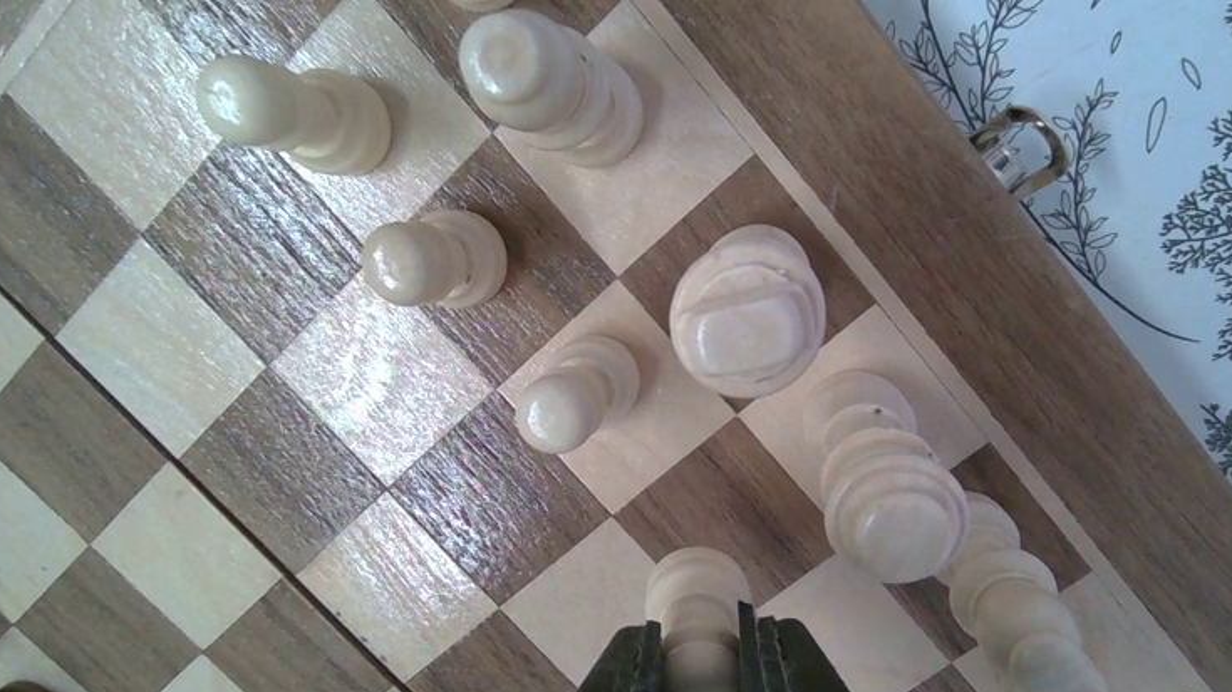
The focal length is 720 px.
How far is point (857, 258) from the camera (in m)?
0.115
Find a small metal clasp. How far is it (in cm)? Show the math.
Position in the image: (1023, 183)
Endpoints: (998, 116), (1048, 185)
Apparent span = sqrt((1048 - 998)**2 + (185 - 116)**2) = 85 px
Real span ~ 1.4 cm
Depth = focal length * real span / apparent span = 720 * 1.4 / 85 = 11.9 cm
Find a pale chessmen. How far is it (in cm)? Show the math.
Position in the image: (312, 116)
Endpoints: (196, 99), (389, 132)
Apparent span = sqrt((389 - 196)**2 + (132 - 99)**2) = 196 px
Real span ~ 2.7 cm
Depth = focal length * real span / apparent span = 720 * 2.7 / 196 = 9.9 cm
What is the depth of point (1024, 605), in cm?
9.1
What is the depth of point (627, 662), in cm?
7.9
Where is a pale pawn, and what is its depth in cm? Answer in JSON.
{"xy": [579, 397], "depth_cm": 10.0}
